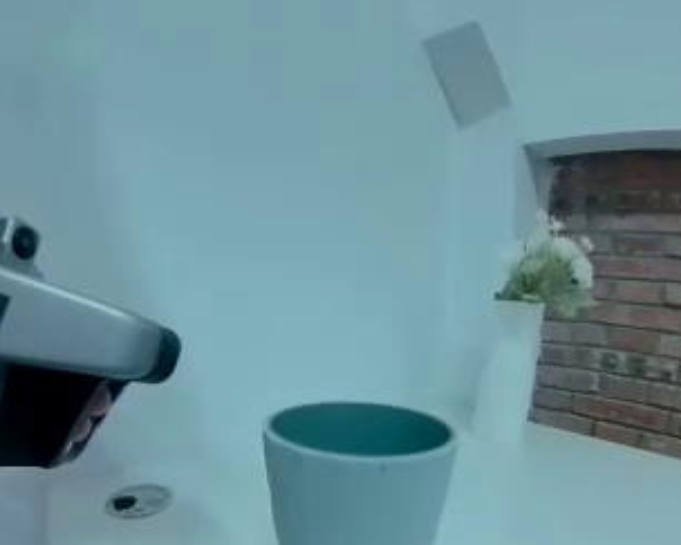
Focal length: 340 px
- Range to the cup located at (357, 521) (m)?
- Around 0.085 meters.
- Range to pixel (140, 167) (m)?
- Around 0.398 meters.
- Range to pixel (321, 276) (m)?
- Around 0.566 meters.
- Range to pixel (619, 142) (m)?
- Around 0.660 meters.
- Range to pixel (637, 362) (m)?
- Around 0.612 meters.
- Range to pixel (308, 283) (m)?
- Around 0.548 meters.
